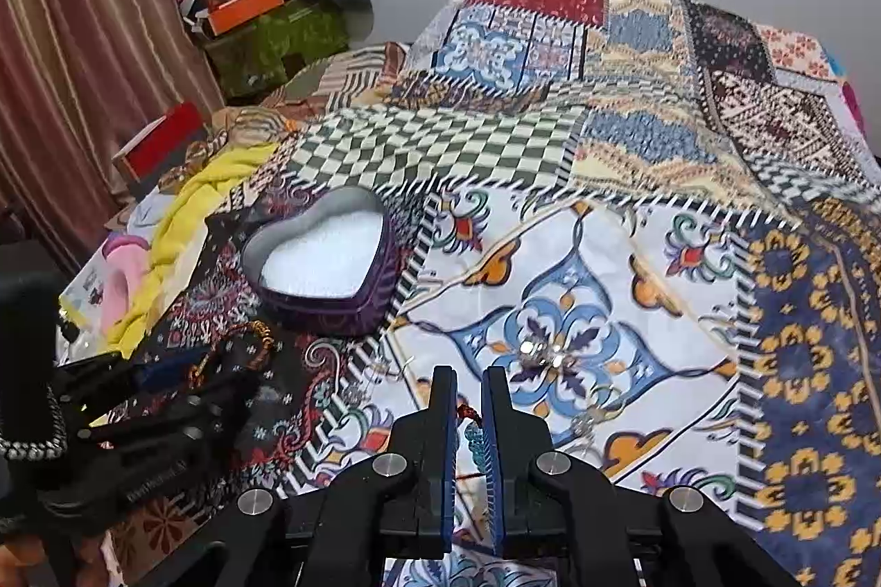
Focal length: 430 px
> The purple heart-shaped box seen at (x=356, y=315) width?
8.6 cm
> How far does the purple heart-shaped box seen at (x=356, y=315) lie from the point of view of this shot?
23.0 cm
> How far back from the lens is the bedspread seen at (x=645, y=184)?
25.8 cm
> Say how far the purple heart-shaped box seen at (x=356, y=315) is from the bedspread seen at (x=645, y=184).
19.8 cm
